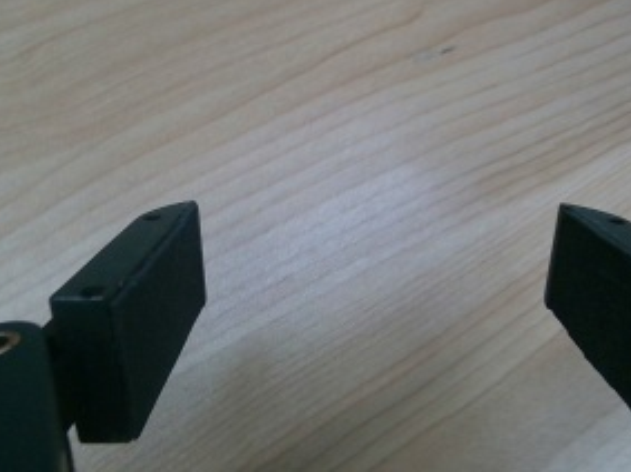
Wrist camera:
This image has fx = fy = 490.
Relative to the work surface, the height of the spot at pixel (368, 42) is 0.0 cm.
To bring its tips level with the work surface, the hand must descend 2.2 cm.
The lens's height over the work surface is 12.5 cm.
